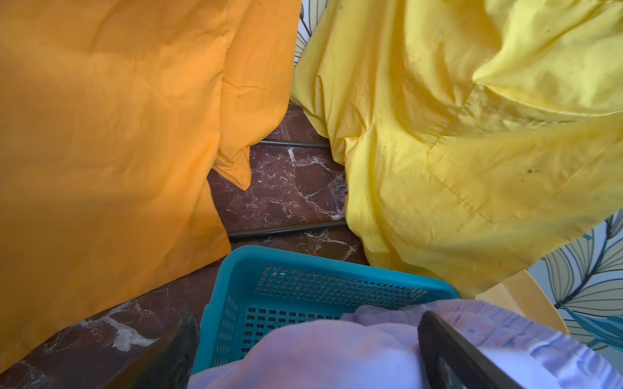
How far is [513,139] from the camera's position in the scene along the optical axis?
0.269 metres

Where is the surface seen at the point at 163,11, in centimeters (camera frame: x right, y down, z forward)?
(-12.2, -14.1, 18.2)

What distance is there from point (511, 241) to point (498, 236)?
0.58 inches

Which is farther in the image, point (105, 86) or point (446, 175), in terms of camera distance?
point (446, 175)

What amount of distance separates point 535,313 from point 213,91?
0.756 m

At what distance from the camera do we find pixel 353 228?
431 millimetres

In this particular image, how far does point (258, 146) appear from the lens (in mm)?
467

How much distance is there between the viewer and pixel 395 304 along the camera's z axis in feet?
1.184

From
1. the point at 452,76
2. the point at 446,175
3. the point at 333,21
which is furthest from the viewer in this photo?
the point at 333,21

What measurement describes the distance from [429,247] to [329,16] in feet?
1.407

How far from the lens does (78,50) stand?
15.2 centimetres

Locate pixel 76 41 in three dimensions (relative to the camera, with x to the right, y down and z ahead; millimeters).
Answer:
(-158, -97, 148)

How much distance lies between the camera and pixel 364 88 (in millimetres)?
389

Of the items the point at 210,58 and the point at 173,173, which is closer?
the point at 210,58

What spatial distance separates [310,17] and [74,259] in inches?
20.77

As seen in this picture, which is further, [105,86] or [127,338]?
[127,338]

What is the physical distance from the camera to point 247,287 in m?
0.295

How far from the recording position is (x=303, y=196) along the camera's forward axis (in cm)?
44.9

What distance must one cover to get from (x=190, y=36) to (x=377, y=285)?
0.350m

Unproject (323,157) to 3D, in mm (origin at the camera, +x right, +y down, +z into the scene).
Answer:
(28, -81, 525)

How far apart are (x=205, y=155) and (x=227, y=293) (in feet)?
0.533

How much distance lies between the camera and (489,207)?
0.919 ft

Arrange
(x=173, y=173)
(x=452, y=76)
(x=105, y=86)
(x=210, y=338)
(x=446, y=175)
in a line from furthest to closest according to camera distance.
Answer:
(x=446, y=175)
(x=173, y=173)
(x=452, y=76)
(x=210, y=338)
(x=105, y=86)
